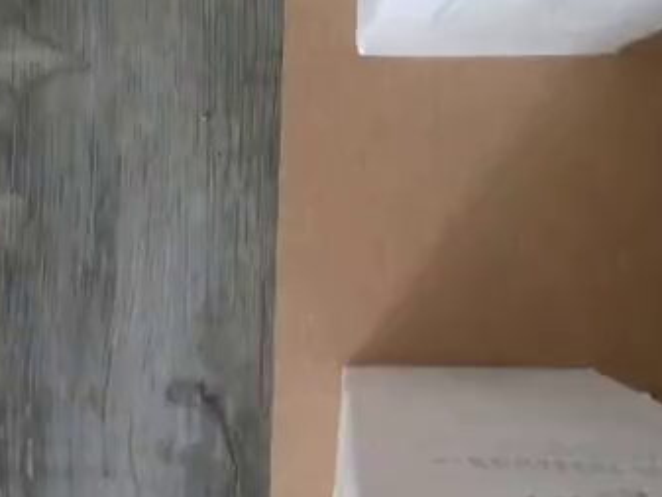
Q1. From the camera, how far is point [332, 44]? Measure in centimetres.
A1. It's 30.1 centimetres away.

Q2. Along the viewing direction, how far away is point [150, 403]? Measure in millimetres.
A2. 373 millimetres from the camera.

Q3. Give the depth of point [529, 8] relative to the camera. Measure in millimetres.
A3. Maybe 218 millimetres.

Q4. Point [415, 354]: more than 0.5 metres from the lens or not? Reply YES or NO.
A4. NO

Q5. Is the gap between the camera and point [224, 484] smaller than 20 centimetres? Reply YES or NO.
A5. NO

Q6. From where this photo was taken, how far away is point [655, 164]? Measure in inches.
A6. Point [655, 164] sits about 11.9 inches away.

